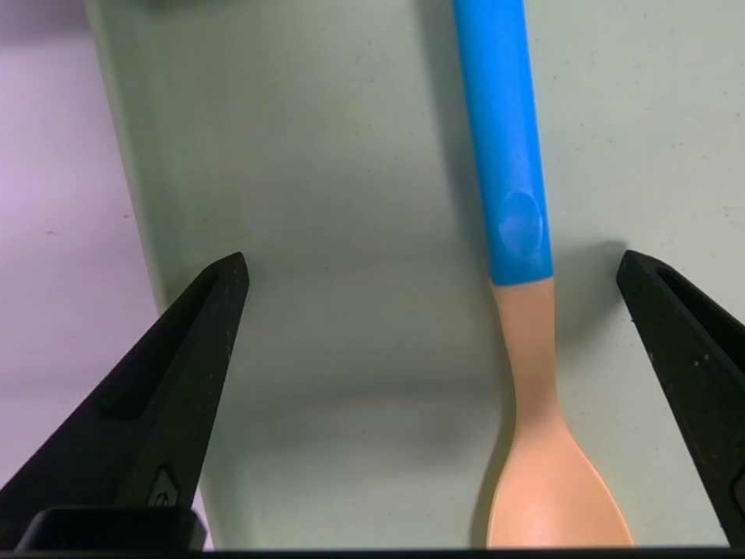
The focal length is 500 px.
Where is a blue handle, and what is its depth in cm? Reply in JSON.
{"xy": [494, 55], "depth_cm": 10.5}
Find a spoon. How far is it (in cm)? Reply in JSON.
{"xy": [552, 511], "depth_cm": 13.8}
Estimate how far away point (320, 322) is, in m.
0.133
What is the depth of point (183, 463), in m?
0.084
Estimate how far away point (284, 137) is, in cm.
12.4
